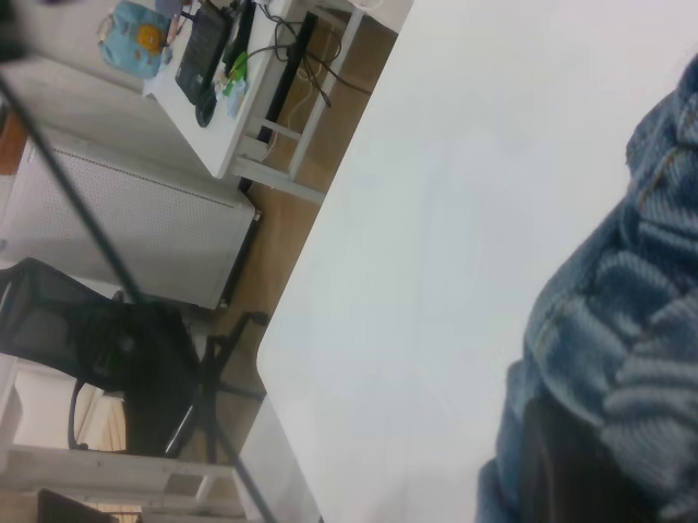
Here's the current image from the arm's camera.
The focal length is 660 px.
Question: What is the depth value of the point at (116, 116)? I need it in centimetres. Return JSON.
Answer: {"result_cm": 355}

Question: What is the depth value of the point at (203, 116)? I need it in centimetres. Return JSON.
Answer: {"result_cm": 196}

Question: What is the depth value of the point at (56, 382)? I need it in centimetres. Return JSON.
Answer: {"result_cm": 364}

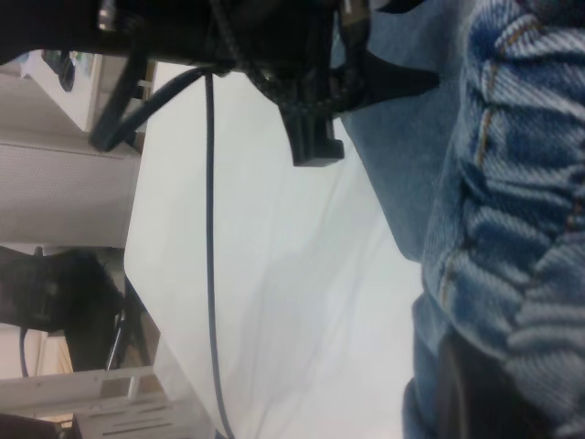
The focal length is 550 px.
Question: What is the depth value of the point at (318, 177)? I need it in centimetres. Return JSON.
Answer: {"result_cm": 47}

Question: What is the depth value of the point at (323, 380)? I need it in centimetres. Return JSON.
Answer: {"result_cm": 45}

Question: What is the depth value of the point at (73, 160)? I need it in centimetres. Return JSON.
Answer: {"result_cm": 345}

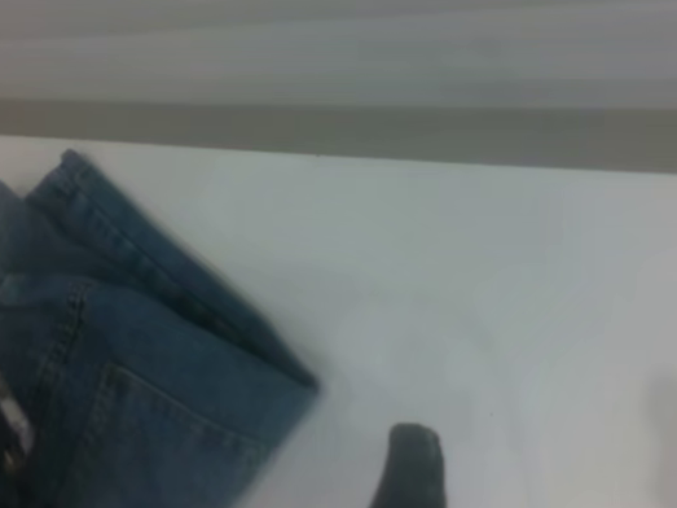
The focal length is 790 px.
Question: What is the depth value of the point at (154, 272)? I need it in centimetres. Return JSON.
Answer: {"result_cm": 50}

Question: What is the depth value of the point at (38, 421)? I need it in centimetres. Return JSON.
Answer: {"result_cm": 50}

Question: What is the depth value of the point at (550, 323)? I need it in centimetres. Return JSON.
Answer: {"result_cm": 41}

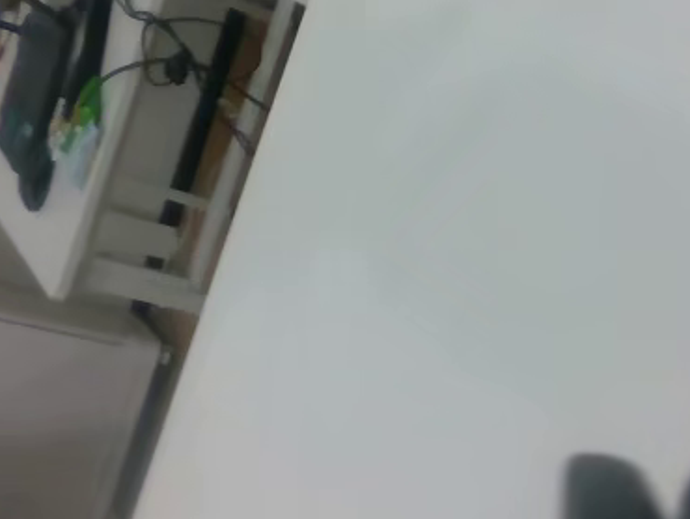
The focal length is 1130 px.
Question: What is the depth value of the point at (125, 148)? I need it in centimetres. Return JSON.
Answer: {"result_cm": 167}

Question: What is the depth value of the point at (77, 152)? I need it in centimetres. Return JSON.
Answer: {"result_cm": 175}

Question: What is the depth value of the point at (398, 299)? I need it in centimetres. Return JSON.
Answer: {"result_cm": 52}

